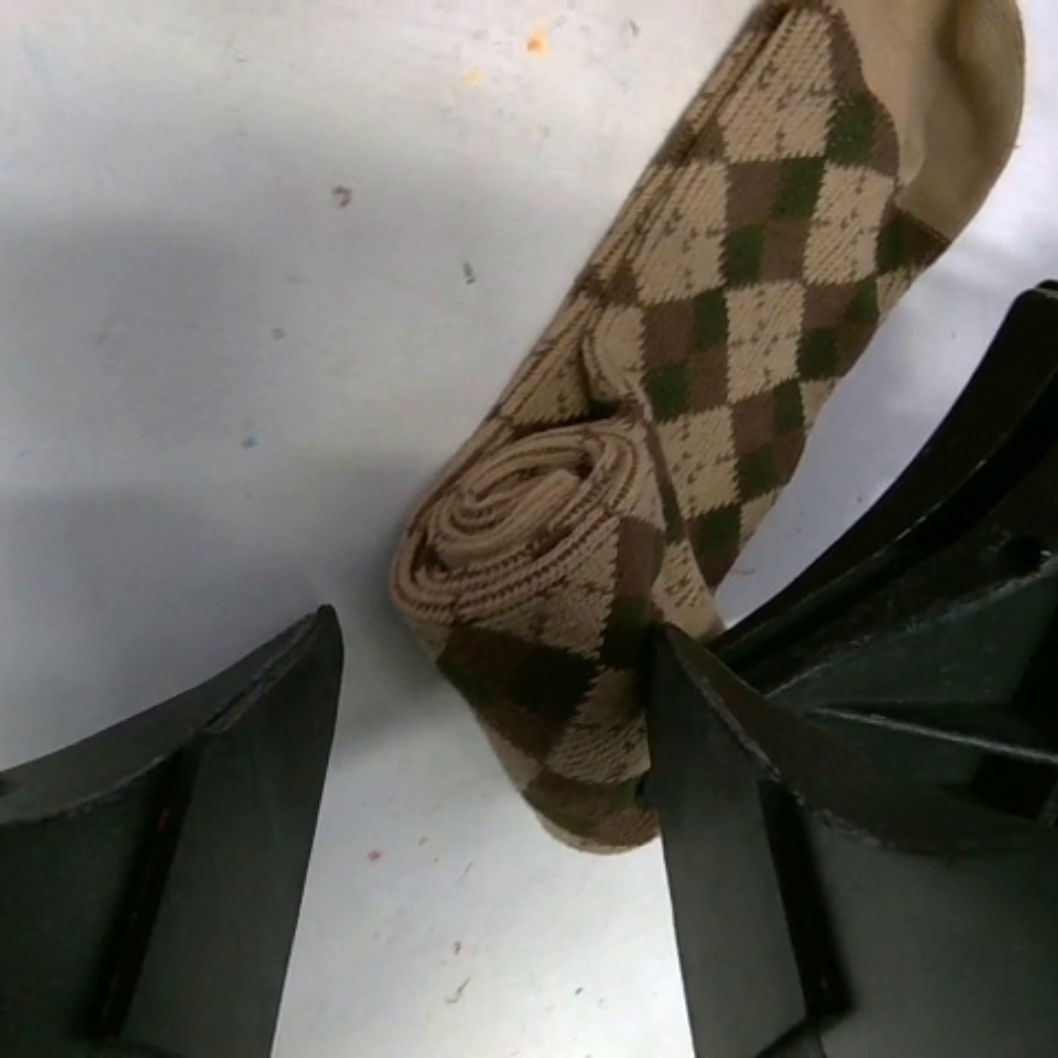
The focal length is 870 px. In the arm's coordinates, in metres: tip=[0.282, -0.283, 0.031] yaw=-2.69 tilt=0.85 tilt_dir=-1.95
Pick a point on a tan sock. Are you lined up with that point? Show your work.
Tan sock: at (845, 142)
Where the gripper would land if it went straight down: (491, 637)
Offset right in the picture: about 0.088 m
Offset up in the picture: about 0.084 m
Picture right, in the arm's axes = (cos(yaw), sin(yaw)) = (cos(-2.69), sin(-2.69)) = (-0.900, -0.436)
Picture up, in the arm's axes = (-sin(yaw), cos(yaw)) = (0.436, -0.900)
Move = offset right * picture right + offset up * picture up = 0.088 * (-0.900, -0.436) + 0.084 * (0.436, -0.900) = (-0.043, -0.114) m
Goal = tip + move = (0.282, -0.283) + (-0.043, -0.114) = (0.239, -0.397) m
Length of the move = sqrt((-0.043)^2 + (-0.114)^2) = 0.122 m
Lined up (within 0.02 m)? 0.122 >= 0.02, so no
